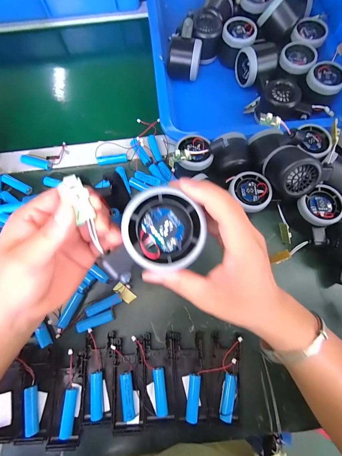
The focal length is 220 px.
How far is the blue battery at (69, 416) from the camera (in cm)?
27.4
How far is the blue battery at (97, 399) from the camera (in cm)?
27.8
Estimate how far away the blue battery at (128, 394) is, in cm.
27.7
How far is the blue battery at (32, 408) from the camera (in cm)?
27.3
